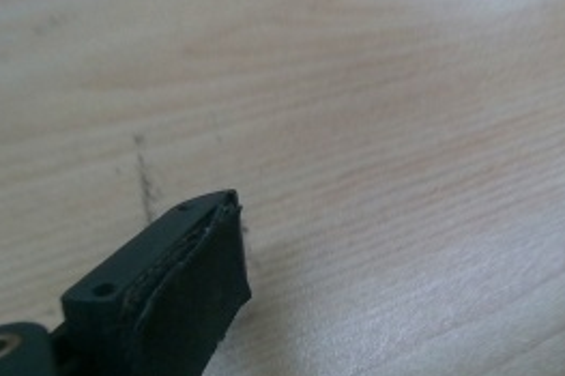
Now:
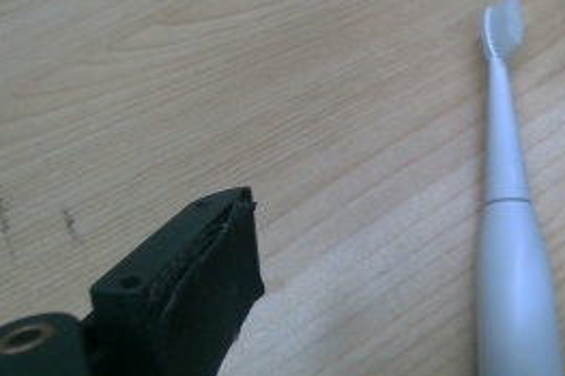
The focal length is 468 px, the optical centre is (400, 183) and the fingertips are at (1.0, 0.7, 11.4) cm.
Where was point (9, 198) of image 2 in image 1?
[161, 184]
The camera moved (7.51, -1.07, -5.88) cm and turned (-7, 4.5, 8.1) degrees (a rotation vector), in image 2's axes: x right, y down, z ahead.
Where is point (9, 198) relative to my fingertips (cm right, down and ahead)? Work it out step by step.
In image 1: (161, 184)
Lens distortion: small
Without the rotation = (161, 184) rotated by (7, -4.5, -8.1) degrees = (110, 164)
Shift in x = 110 - 9 = 101 px
Pixels from centre = 110 - 400 = -290 px
Depth = (focal length · move right - pixels from centre · move ahead) / shift = (468 · 7.51 - (-290) · (-5.88)) / 101 = (3514.68 - 1705.2) / 101 = 1809.48 / 101 = 17.9 cm
Right of the camera = (x - centre x) · depth / focal length = (9 - 400) · 17.9 / 468 = -15.0 cm
Down from the camera = (y - centre y) · depth / focal length = (198 - 183) · 17.9 / 468 = 0.6 cm
From the fingertips = (right, down, depth) - fingertips = (-15.0, 0.6, 17.9) - (1.0, 0.7, 11.4) = (-16.0, -0.1, 6.5) cm
Between the fingers? no
